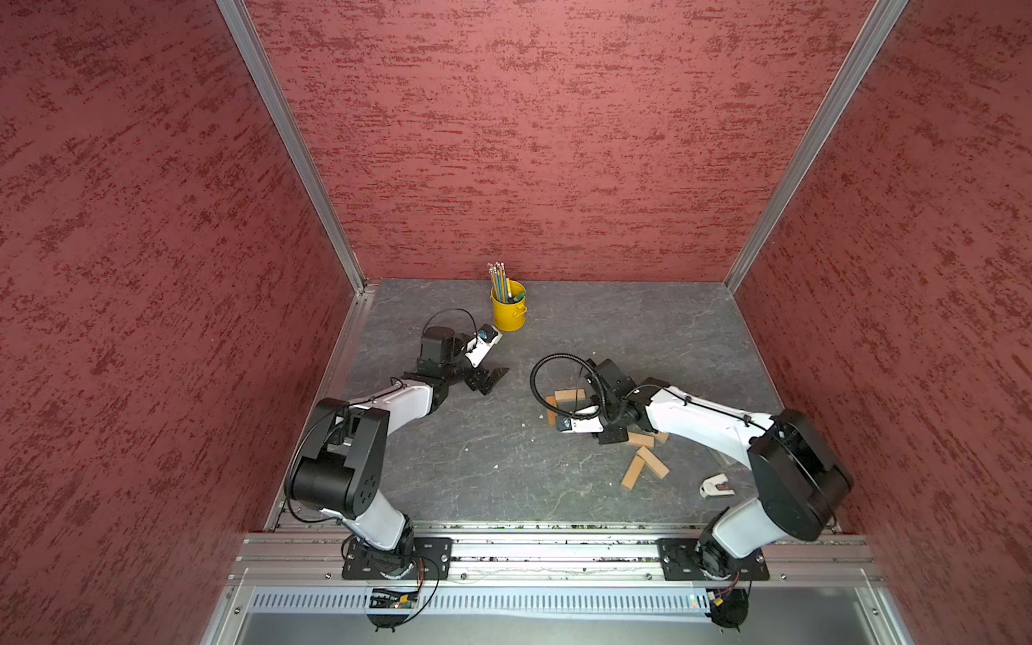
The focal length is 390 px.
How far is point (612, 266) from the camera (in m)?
1.22
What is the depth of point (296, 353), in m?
0.95
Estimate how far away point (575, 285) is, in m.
1.24
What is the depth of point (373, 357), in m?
1.06
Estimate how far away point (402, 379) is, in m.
0.68
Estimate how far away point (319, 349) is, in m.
1.05
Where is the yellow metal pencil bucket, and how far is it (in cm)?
(509, 318), 107.7 cm
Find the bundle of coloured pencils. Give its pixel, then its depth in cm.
(501, 284), 104.3 cm
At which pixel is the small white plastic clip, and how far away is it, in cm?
(714, 486), 82.6 cm
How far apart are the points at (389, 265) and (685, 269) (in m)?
0.93
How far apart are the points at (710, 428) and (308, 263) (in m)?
0.97
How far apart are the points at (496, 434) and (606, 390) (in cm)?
32.5
